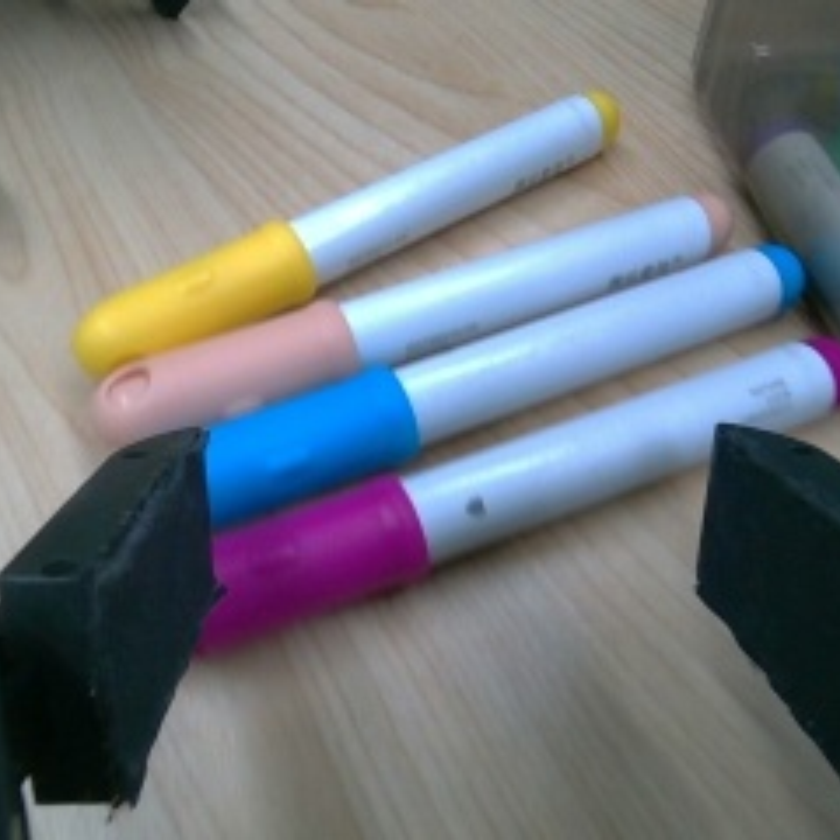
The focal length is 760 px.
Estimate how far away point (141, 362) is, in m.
0.13
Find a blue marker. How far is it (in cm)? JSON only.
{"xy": [344, 432], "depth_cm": 12.6}
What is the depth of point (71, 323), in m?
0.16
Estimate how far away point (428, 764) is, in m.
0.11
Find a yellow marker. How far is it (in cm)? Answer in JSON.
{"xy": [260, 274], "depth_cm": 14.5}
